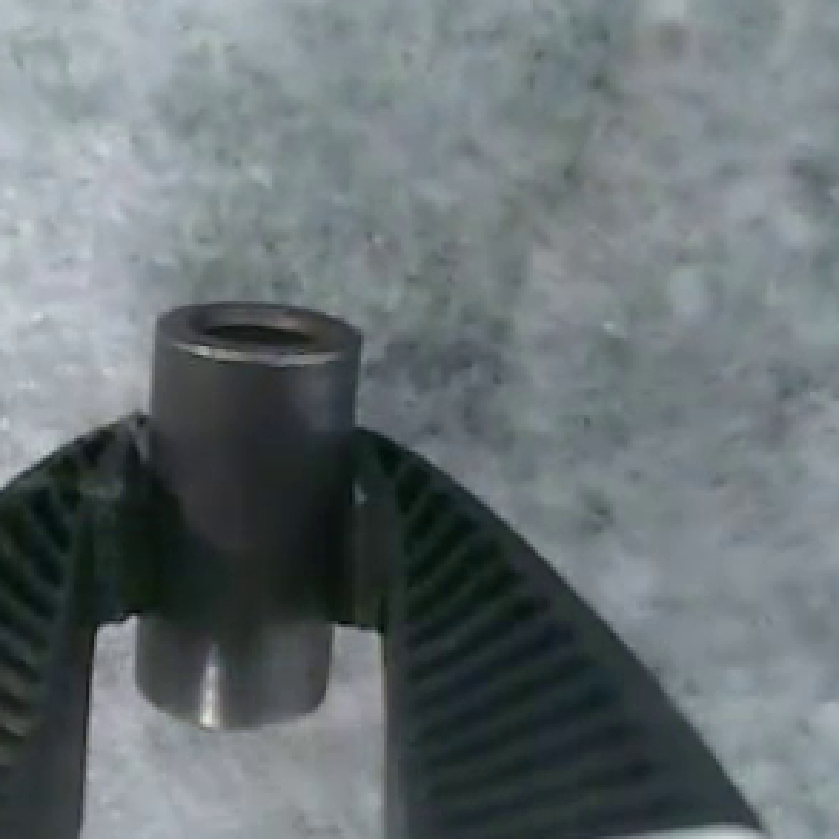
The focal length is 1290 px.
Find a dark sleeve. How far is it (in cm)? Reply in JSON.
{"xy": [250, 531], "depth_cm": 11.3}
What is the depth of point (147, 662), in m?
0.120
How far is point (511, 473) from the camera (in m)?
0.134
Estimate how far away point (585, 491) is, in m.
0.133
